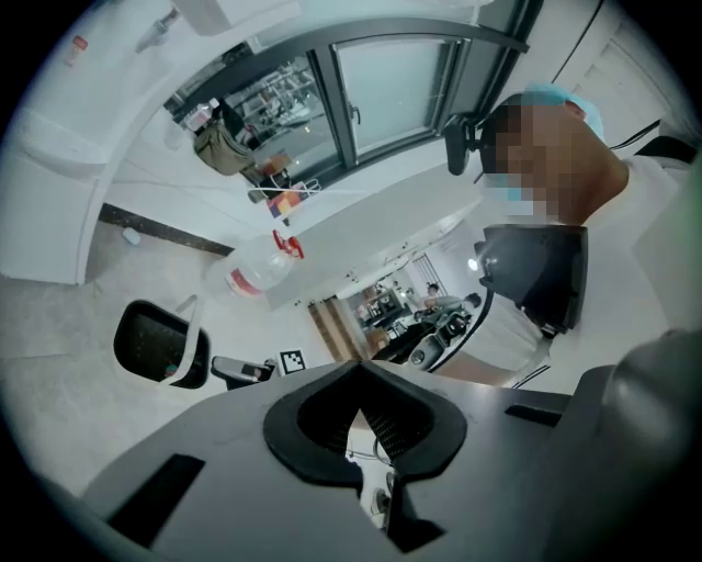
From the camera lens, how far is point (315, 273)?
44.74 inches

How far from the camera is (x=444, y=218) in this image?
109.3 centimetres

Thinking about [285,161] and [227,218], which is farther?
[285,161]

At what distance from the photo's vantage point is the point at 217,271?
67.0cm

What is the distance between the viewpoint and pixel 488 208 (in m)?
1.99

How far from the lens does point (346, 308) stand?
2300mm

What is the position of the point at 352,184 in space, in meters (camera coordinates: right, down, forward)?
(-0.012, -0.725, 1.169)

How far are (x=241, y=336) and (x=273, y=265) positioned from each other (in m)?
0.47

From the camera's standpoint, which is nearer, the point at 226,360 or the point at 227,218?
the point at 226,360

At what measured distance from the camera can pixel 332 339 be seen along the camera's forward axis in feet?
5.50

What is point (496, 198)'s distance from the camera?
1763mm

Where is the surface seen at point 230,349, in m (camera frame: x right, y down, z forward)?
(-0.608, 0.348, 0.670)

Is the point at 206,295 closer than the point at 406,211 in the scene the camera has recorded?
Yes

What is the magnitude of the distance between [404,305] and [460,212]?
2201 millimetres

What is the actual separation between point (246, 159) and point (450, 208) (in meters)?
1.29

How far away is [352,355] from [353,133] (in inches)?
81.08

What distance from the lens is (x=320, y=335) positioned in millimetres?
1641
